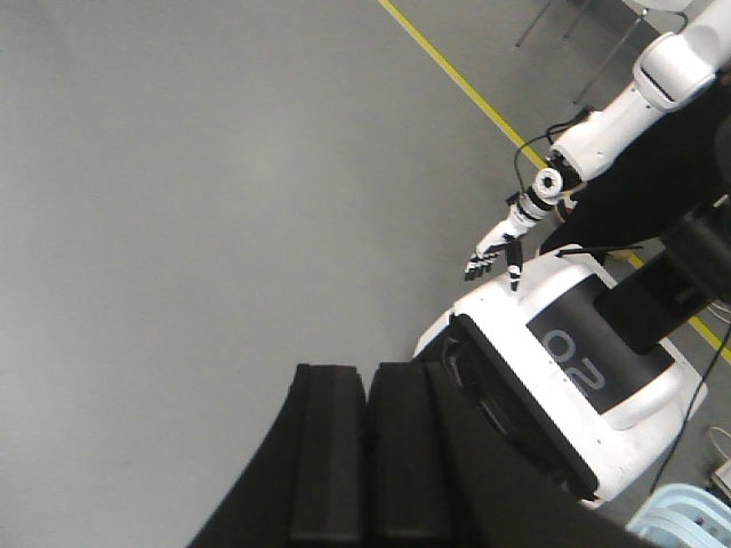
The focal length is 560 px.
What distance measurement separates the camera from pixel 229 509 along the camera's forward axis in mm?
79

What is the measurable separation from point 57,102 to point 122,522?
3.507 ft

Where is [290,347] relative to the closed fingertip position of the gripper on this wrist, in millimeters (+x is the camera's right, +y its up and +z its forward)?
(-170, -186, 1165)

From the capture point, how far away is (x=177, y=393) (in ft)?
3.671

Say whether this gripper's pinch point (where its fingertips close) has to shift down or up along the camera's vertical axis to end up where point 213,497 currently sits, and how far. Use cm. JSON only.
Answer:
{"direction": "down", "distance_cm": 41.8}

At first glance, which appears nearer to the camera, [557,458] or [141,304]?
[557,458]

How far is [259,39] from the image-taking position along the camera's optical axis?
6.737 ft

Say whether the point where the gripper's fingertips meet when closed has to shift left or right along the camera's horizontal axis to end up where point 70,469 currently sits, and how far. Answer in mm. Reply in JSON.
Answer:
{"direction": "left", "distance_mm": 510}

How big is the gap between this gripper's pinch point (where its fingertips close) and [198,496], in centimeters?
103.8

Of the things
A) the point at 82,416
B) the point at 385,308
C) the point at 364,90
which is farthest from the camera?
the point at 364,90

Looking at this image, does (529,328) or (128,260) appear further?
(128,260)

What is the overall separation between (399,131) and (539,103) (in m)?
0.919

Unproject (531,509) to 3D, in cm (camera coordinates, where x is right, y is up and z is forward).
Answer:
(2.1, -3.3, 7.2)

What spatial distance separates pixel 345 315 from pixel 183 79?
92.5cm

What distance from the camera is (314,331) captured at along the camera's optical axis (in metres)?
1.337

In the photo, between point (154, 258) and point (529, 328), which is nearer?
point (529, 328)

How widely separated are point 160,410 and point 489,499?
1.127 meters

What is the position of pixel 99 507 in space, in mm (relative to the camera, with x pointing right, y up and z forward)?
(-451, -433, 964)

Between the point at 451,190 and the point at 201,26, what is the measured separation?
103.3 centimetres

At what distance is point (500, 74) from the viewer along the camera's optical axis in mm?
2612

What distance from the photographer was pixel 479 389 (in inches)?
47.38

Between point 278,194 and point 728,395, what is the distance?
1.617 m

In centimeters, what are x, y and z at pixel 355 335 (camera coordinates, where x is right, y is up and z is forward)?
(-2.3, -20.0, 137.5)

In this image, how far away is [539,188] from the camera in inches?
42.40

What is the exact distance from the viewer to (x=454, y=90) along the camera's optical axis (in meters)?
2.360

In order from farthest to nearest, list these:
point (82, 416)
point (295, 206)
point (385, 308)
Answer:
point (295, 206)
point (385, 308)
point (82, 416)

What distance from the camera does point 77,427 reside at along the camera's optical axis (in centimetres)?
102.1
